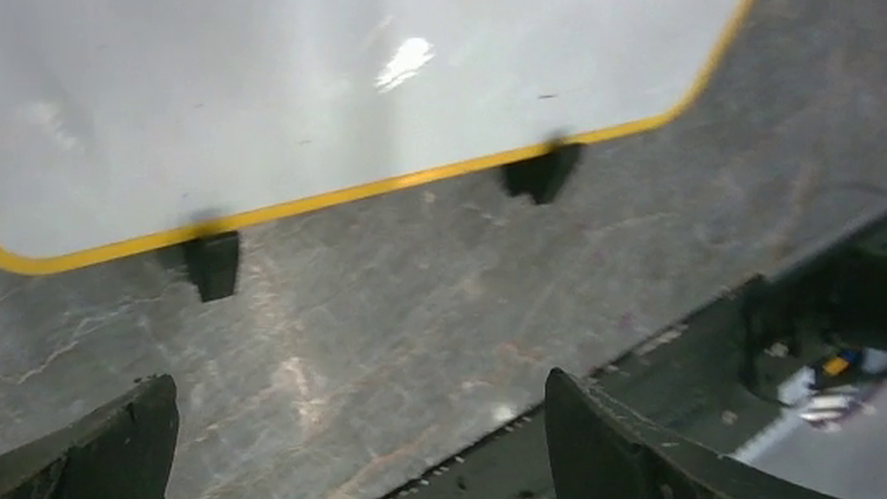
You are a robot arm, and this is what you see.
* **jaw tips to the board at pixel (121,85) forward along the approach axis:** 69 millimeters.
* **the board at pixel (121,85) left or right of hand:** Left.
